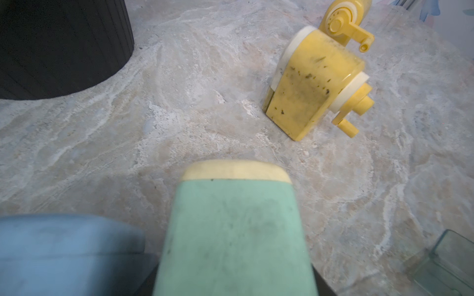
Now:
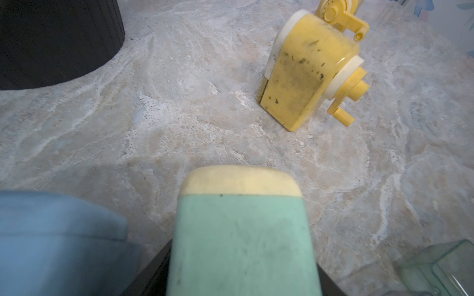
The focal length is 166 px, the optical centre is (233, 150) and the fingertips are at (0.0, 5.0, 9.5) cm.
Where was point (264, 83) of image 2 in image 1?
[270, 94]
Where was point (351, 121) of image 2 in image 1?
[355, 133]
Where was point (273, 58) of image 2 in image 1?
[279, 71]
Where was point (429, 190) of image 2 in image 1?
[432, 201]
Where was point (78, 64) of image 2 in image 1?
[90, 73]
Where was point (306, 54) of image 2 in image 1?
[312, 70]
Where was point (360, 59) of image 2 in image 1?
[365, 76]
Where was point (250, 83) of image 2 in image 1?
[256, 92]
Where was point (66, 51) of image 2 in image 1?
[80, 63]
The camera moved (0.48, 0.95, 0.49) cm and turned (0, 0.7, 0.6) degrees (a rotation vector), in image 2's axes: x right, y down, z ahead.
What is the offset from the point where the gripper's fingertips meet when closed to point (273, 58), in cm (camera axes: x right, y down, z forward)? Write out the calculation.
Match in image 1: (279, 71)
Lens distortion: small
Without the rotation = (279, 71) rotated by (0, -0.7, -0.6) degrees = (276, 71)
Shift in y = 71 - 58 = 13 px
Pixels from centre = 71 - 150 = -79 px
Depth = (focal length * move down - pixels from centre * move ahead) / shift = (166 * 0.95 - (-79) * 0.49) / 13 = (157.7 - (-38.71)) / 13 = 196.41 / 13 = 15.1 cm
Right of the camera: about 3.6 cm
Down from the camera: about -7.8 cm
From the fingertips = (right, down, depth) - fingertips = (3.6, -7.8, 15.1) - (0.0, 5.0, 9.5) = (3.6, -12.8, 5.6) cm
Would closing now pinch that exact spot? no
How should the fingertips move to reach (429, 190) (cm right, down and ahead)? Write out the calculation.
Match in image 1: (432, 201)
Lens distortion: small
Without the rotation = (432, 201) rotated by (0, -0.7, -0.6) degrees = (428, 198)
Shift in y = 198 - 190 = 8 px, too small to triangulate
Estimated depth: about 17.9 cm
Right of the camera: about 21.2 cm
Down from the camera: about 4.1 cm
From the fingertips = (right, down, depth) - fingertips = (21.2, 4.1, 17.9) - (0.0, 5.0, 9.5) = (21.2, -0.9, 8.4) cm
Would closing now pinch that exact spot? no
